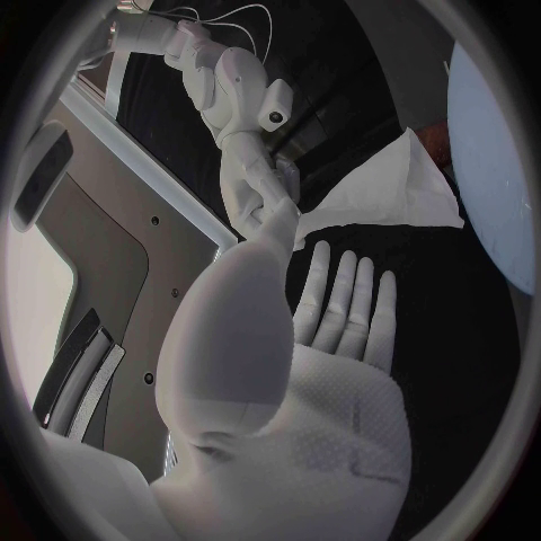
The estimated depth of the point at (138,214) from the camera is 106 cm.
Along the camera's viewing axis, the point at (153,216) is 115 cm out.
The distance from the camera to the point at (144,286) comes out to 104 cm.
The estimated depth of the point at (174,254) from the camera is 121 cm.
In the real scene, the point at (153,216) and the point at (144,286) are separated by 52 cm, point to point.
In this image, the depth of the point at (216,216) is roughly 143 cm.
